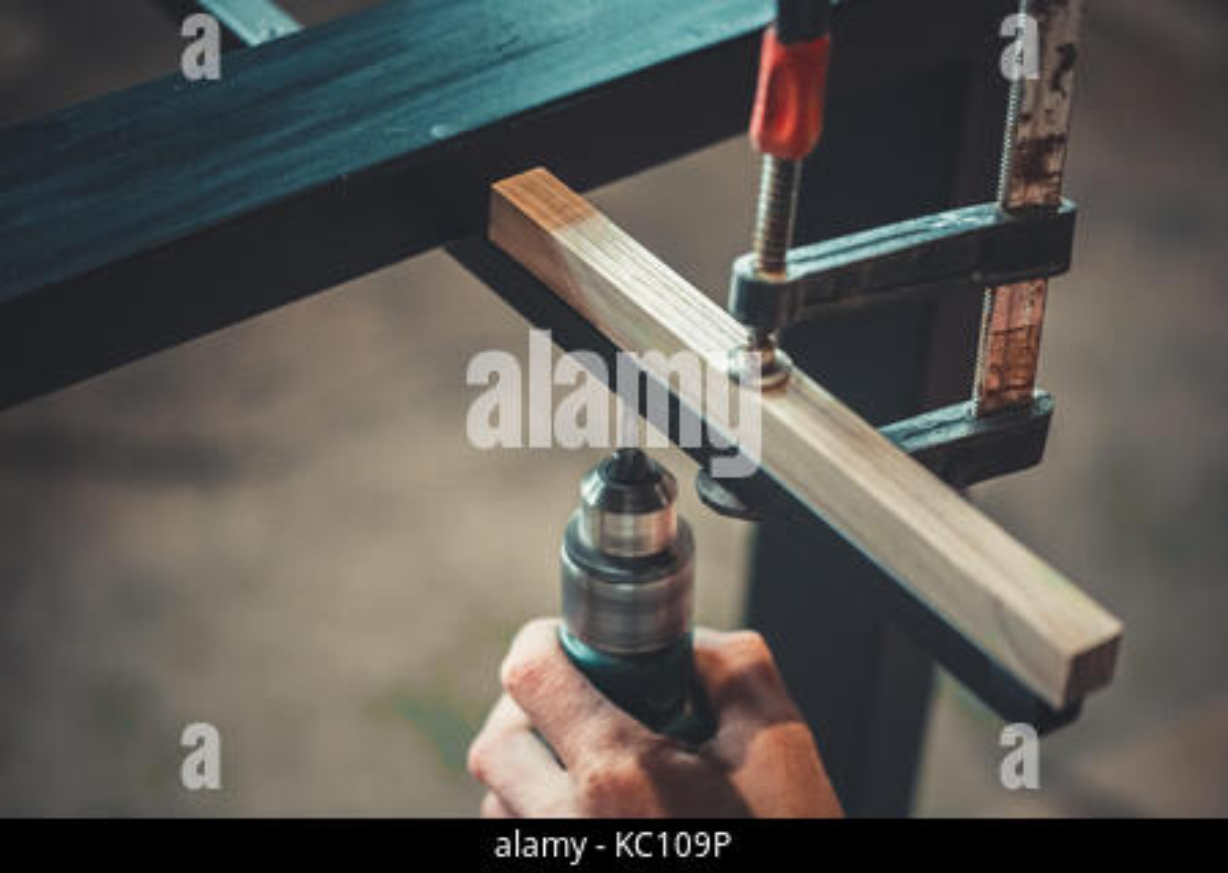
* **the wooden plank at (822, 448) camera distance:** 104 cm
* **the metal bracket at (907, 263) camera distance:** 108 cm
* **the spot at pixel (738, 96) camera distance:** 122 cm
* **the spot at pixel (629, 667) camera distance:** 119 cm
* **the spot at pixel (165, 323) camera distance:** 109 cm
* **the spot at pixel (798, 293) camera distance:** 106 cm
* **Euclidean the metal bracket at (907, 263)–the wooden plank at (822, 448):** 11 cm
